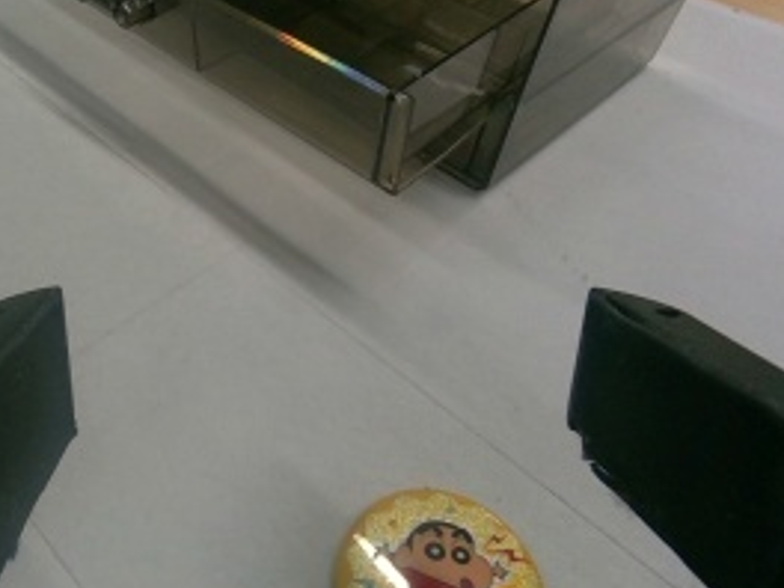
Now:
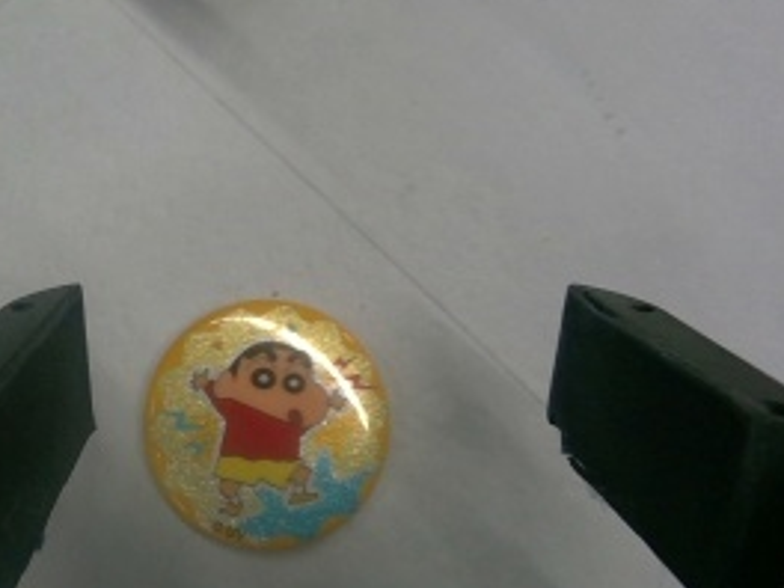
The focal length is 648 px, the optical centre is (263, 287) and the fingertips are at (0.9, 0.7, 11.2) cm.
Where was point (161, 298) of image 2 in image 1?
[338, 489]
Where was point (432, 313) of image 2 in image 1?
[556, 505]
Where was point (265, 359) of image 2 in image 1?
[434, 534]
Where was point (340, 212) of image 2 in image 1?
[466, 426]
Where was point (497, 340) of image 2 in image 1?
[616, 528]
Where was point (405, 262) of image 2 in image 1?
[526, 463]
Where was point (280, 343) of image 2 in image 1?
[444, 521]
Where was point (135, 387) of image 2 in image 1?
[319, 564]
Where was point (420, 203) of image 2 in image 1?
[527, 420]
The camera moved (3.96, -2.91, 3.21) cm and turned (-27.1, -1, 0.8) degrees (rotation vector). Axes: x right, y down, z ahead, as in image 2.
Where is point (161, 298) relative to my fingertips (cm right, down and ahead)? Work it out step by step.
Same point in image 1: (338, 489)
Lens distortion: small
Without the rotation = (338, 489) rotated by (27.1, 1, -0.8) degrees = (348, 174)
Disparity in x = 348 − 161 = 187 px
Pixels from centre = 348 − 263 = 85 px
Depth = (focal length × move right − pixels from centre × move ahead) / disparity = (648 × 3.96 − 85 × 3.21) / 187 = (2566.08 − 272.85) / 187 = 2293.23 / 187 = 12.3 cm
Right of the camera = (x − centre x) × depth / focal length = (161 − 263) × 12.3 / 648 = -1.9 cm
Down from the camera = (y − centre y) × depth / focal length = (298 − 287) × 12.3 / 648 = 0.2 cm
From the fingertips = (right, down, depth) − fingertips = (-1.9, 0.2, 12.3) − (0.9, 0.7, 11.2) = (-2.8, -0.5, 1.1) cm
Between the fingers? maybe
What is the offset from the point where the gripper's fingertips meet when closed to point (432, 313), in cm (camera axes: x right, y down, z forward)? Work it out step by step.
Same point in image 1: (556, 505)
Lens distortion: small
Without the rotation = (556, 505) rotated by (27.1, 1, -0.8) degrees = (558, 186)
Disparity in y = 186 − 313 = -127 px
Pixels from centre = 186 − 287 = -101 px
Depth = (focal length × move down − pixels from centre × move ahead) / disparity = (648 × (-2.91) − (-101) × 3.21) / (-127) = (-1885.68 − (-324.21)) / (-127) = -1561.47 / (-127) = 12.3 cm
Right of the camera = (x − centre x) × depth / focal length = (432 − 263) × 12.3 / 648 = 3.2 cm
Down from the camera = (y − centre y) × depth / focal length = (313 − 287) × 12.3 / 648 = 0.5 cm
From the fingertips = (right, down, depth) − fingertips = (3.2, 0.5, 12.3) − (0.9, 0.7, 11.2) = (2.3, -0.2, 1.1) cm
Between the fingers? maybe
